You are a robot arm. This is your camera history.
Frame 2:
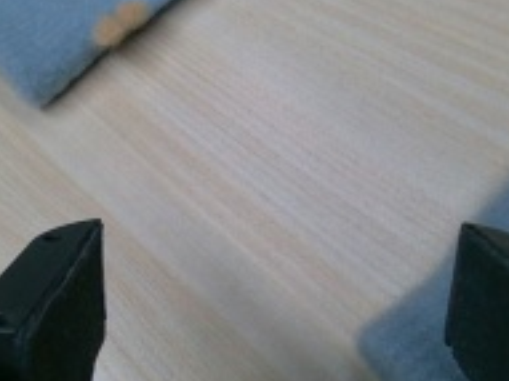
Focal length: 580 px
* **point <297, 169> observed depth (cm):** 15.8
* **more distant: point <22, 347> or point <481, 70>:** point <481, 70>
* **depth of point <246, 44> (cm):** 18.2
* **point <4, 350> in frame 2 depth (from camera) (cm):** 6.3
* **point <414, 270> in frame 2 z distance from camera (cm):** 14.0
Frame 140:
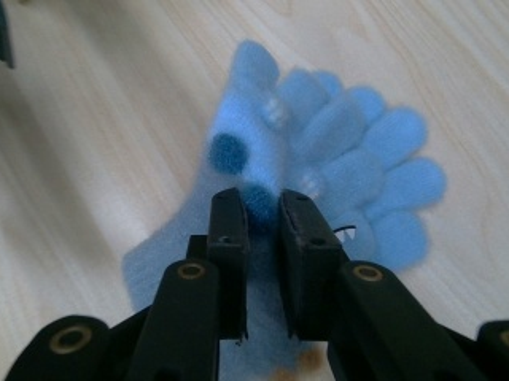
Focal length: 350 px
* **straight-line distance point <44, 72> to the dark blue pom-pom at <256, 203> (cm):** 14.1
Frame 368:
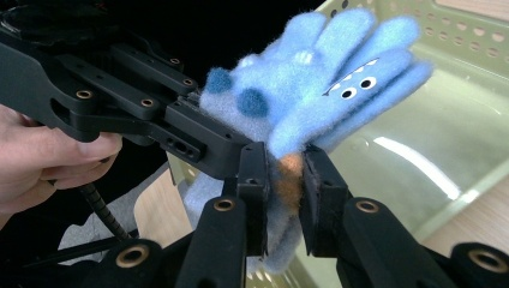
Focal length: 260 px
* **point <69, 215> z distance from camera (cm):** 117.3
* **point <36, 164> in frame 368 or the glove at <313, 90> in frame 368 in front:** glove at <313, 90> in frame 368
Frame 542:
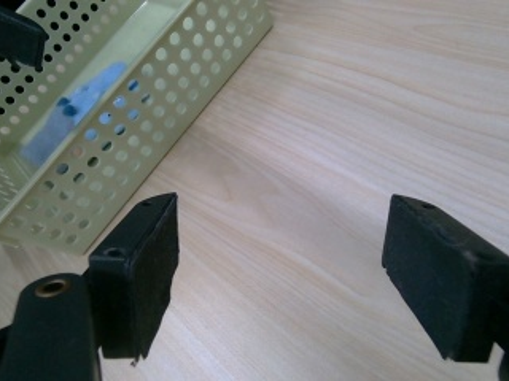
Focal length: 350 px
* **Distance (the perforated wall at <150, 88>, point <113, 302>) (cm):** 21.2
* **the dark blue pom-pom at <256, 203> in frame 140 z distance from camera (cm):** 9.2
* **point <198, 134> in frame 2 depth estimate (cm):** 16.9
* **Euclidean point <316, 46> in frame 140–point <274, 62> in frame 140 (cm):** 7.0
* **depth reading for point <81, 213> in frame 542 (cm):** 25.9
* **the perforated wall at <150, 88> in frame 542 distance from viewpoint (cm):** 24.9
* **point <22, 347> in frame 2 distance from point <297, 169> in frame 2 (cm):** 10.5
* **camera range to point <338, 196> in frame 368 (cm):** 6.9
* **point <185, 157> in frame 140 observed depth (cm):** 15.6
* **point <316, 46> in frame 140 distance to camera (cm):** 16.6
